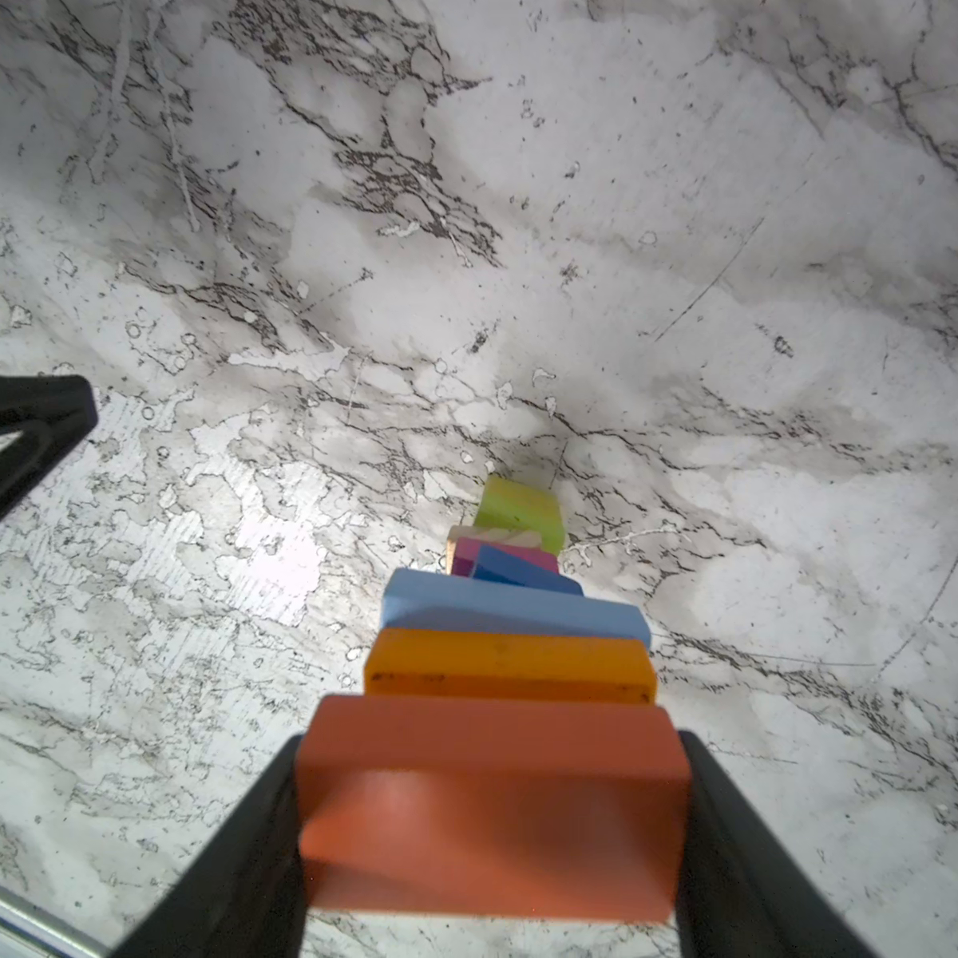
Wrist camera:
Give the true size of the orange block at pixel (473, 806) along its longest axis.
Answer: ~0.058 meters
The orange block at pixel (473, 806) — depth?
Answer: ~0.080 meters
